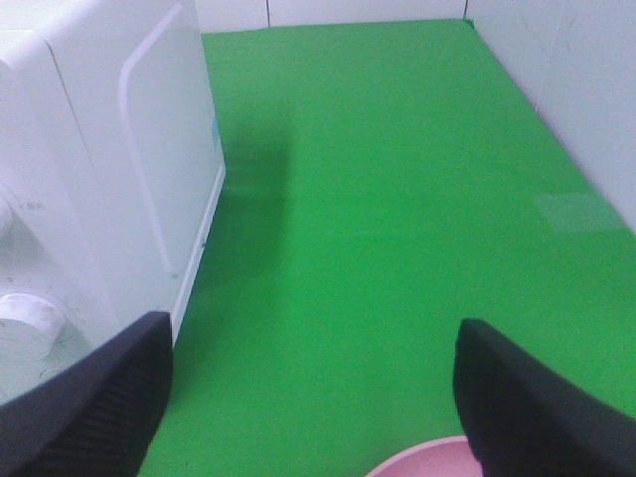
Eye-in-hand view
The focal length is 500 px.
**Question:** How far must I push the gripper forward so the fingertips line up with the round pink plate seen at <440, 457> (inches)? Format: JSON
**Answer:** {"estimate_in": 5}

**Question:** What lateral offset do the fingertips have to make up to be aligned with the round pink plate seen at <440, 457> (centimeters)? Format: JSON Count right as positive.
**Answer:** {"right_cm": 7}

